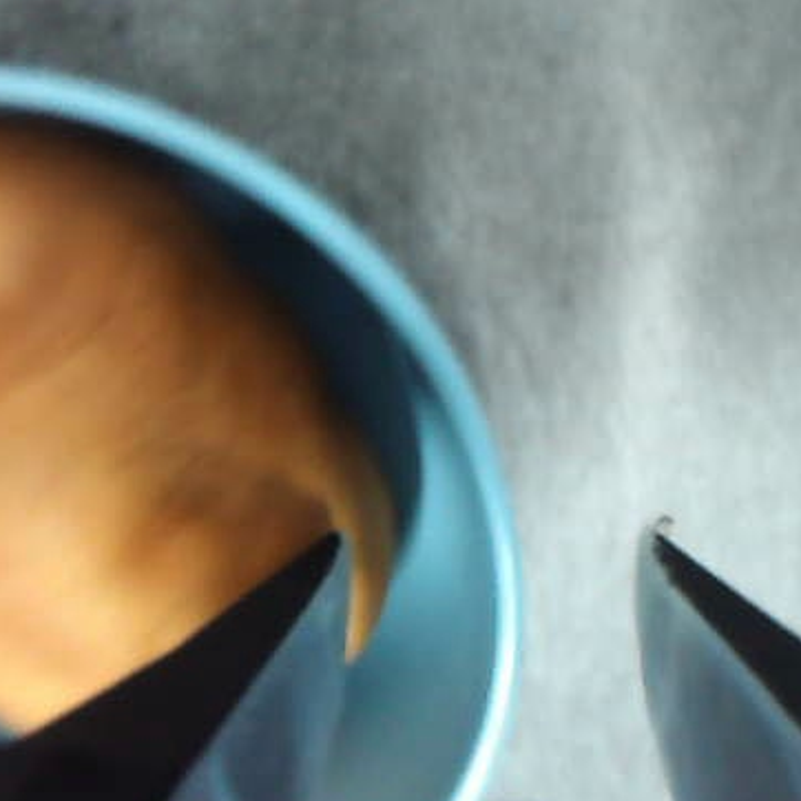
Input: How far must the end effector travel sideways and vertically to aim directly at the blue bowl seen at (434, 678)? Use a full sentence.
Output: Lining up the fingers on the blue bowl means moving them 0.4 inches to the left and 0.9 inches down.
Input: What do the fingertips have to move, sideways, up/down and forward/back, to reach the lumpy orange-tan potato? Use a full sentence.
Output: The fingertips will meet the lumpy orange-tan potato after a gripper-frame move of 2.0 inches to the left, 1.0 inches up and 0.5 inches back.
